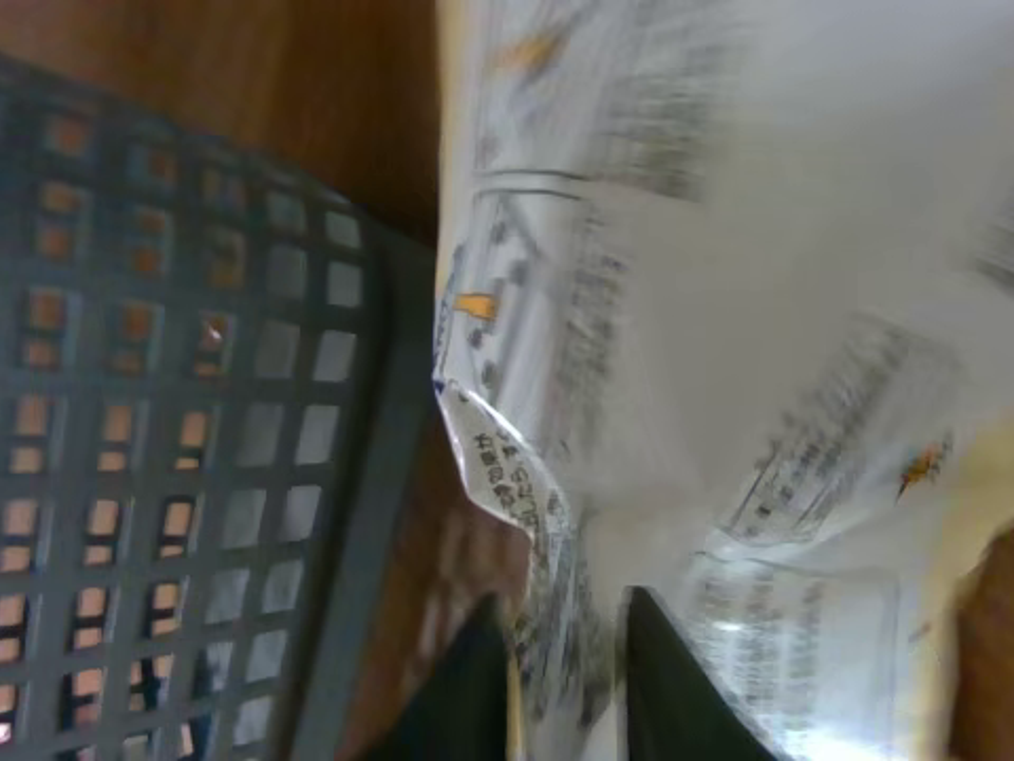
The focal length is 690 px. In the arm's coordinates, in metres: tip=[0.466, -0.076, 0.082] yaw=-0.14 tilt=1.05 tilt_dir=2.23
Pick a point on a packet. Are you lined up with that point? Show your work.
Packet: pixel (835, 233)
Where the gripper would land if it went straight down: (765, 601)
Offset right in the image ≈ 0.017 m
Offset up in the image ≈ 0.066 m
Image right, in the arm's axes = (cos(yaw), sin(yaw)) = (cos(-0.14), sin(-0.14)) = (0.990, -0.140)
Image up, in the arm's axes = (-sin(yaw), cos(yaw)) = (0.140, 0.990)
Move = offset right · image right + offset up · image up = 0.017 · (0.990, -0.140) + 0.066 · (0.140, 0.990) = (0.026, 0.063) m
Target = tip + move = (0.466, -0.076) + (0.026, 0.063) = (0.492, -0.013) m
Length of the move = √(0.026² + 0.063²) = 0.068 m
Lined up (within 0.02 m)? 0.068 ≥ 0.02, so no
